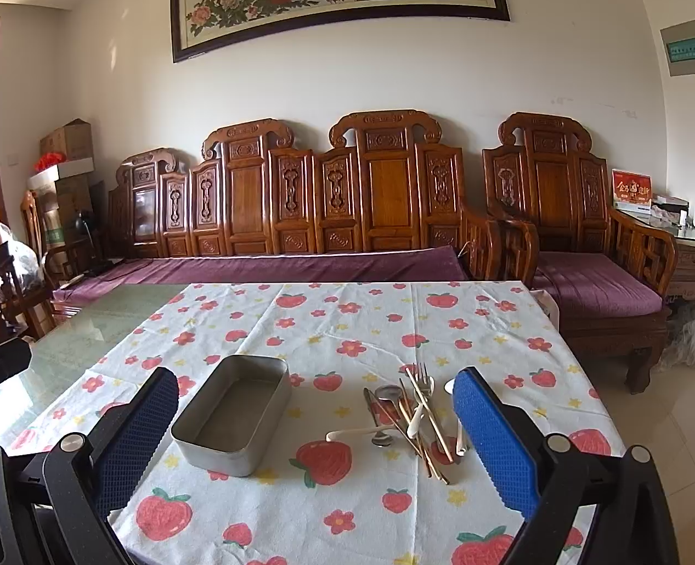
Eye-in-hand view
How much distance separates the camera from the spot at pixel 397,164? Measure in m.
About 1.48 m.
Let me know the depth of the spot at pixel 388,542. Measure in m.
About 0.29 m.
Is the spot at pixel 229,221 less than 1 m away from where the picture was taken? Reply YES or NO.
NO.
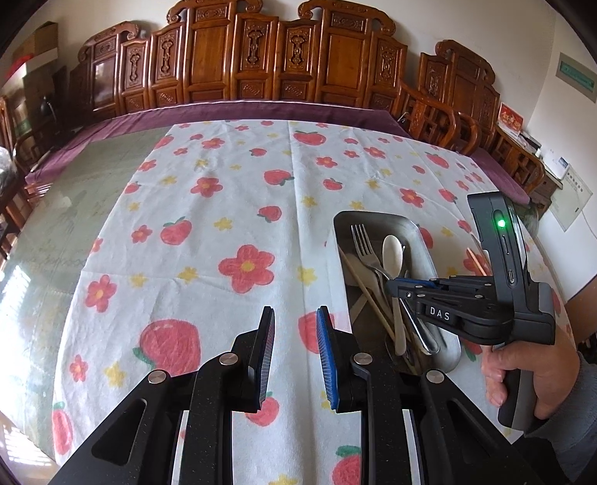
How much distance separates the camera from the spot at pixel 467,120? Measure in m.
About 0.72 m.
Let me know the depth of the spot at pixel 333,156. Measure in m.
About 0.49 m.
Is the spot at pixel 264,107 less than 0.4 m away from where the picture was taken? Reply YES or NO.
NO.
